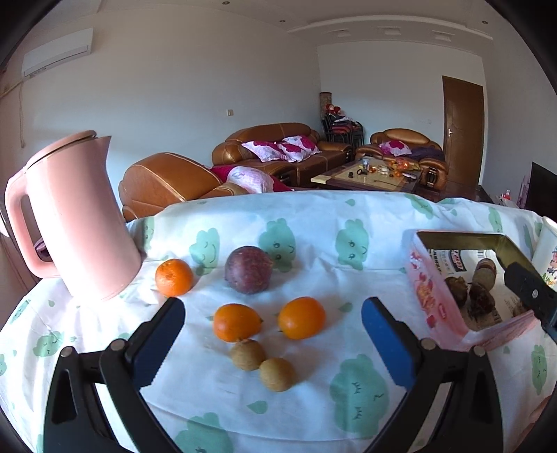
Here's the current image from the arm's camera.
Prompt: What depth does the camera see the spot at (210, 91) at? Roughly is fine. Tell me briefly.
Response: Around 2.1 m.

Prompt: The spot at (251, 179) — depth? Roughly is fine. Answer in a sentence.
Response: It's about 1.2 m away.

Prompt: From where this photo was taken, how far away is the spot at (219, 149)? Roughly is fine. Answer in a sentence.
Response: I'd say 2.3 m.

Prompt: how far the spot at (324, 95) from the spot at (300, 319)
Roughly is fine. Tell me briefly.
Response: Best guess: 4.8 m.

Prompt: Compute the depth of the spot at (324, 95) in camera coordinates. Roughly is fine. Tell me briefly.
Response: About 3.7 m from the camera.

Prompt: How far apart, point to point, are the spot at (251, 179) and the spot at (219, 149)? Roughly is fine. Tell me briefly.
Response: Estimated: 1.4 m.

